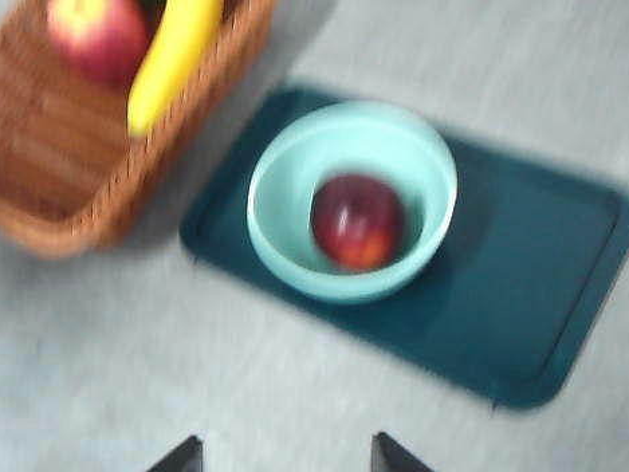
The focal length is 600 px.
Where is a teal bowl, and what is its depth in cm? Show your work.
Pixel: (282, 243)
Opposite edges: (256, 166), (444, 234)
Size in the image = √((444 - 256)² + (234 - 166)²) = 200 px
Physical size ≈ 12.0 cm
Depth = focal length · physical size / size in the image = 600 · 12.0 / 200 = 36.0 cm
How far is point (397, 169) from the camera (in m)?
0.377
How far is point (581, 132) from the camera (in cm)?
39.9
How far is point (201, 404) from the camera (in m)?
0.382
